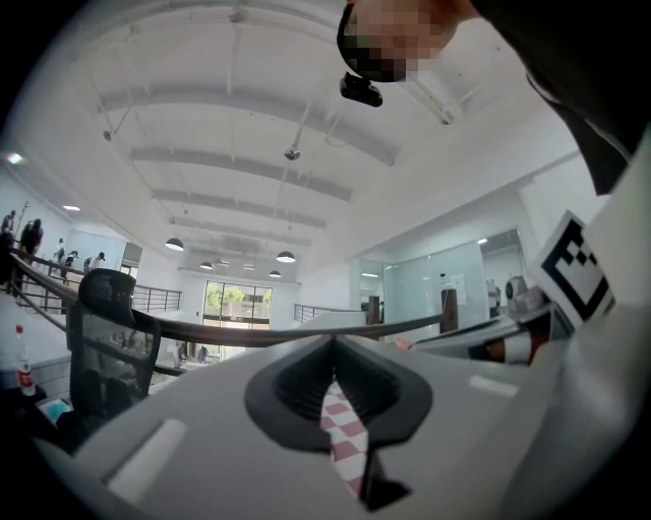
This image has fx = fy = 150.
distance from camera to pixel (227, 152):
2.26 m
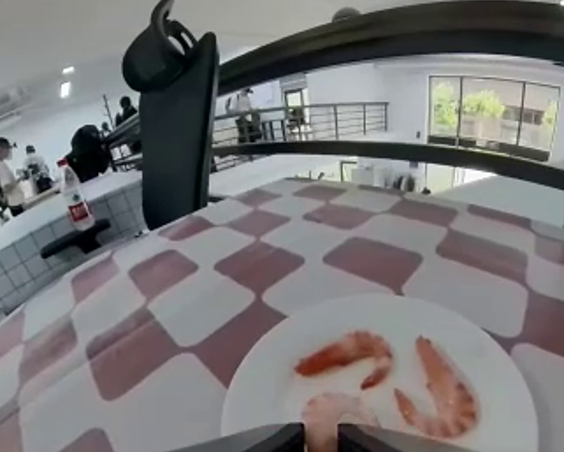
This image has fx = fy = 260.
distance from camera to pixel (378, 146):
0.49 m
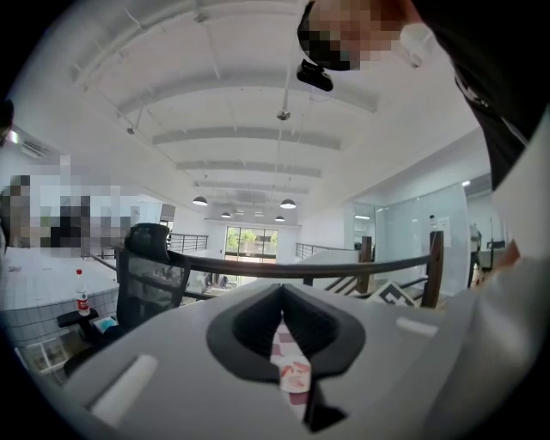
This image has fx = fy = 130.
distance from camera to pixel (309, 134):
2.78 m
